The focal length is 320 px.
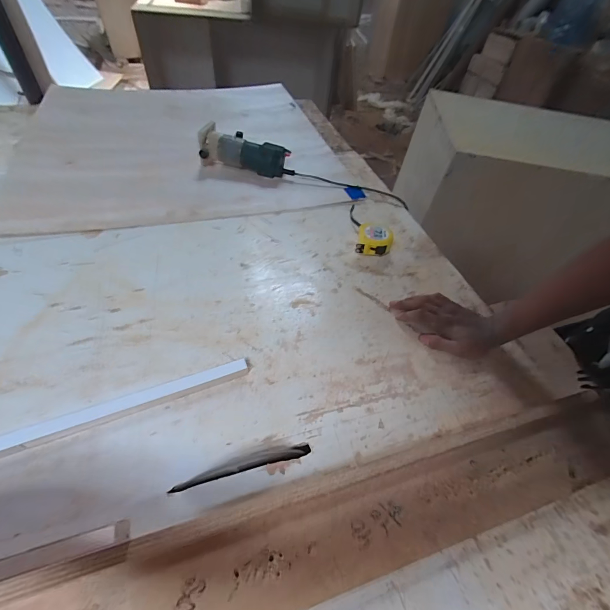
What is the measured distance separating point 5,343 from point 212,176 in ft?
1.90

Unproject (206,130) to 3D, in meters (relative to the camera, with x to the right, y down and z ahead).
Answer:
(-0.256, -0.455, 0.842)

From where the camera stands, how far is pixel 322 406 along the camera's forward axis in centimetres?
46.4

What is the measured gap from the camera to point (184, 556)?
0.33m

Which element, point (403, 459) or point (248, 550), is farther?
point (403, 459)

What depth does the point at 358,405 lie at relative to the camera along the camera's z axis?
1.545ft

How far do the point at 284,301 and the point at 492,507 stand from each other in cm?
41.4

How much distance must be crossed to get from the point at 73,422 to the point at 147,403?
89mm

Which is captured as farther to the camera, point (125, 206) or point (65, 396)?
point (125, 206)

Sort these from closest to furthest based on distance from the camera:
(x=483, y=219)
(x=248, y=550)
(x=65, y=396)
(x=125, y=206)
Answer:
(x=248, y=550) < (x=65, y=396) < (x=125, y=206) < (x=483, y=219)

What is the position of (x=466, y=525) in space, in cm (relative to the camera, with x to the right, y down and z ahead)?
(18.3, 25.0, 36.6)

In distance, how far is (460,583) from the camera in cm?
35.1

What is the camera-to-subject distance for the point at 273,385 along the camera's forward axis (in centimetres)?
47.7

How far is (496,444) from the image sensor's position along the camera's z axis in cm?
43.6

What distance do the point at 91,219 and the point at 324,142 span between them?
72.5 centimetres

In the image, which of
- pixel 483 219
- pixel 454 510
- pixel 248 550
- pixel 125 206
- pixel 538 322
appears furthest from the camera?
pixel 483 219

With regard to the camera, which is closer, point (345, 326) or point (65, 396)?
point (65, 396)

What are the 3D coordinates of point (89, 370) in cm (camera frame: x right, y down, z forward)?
(-31.1, 9.4, 46.6)

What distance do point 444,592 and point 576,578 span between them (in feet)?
0.53

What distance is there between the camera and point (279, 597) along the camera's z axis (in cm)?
31.4

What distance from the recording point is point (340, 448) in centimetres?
42.8

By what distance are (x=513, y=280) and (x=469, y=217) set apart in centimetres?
30.9

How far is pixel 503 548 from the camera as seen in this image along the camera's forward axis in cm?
37.5
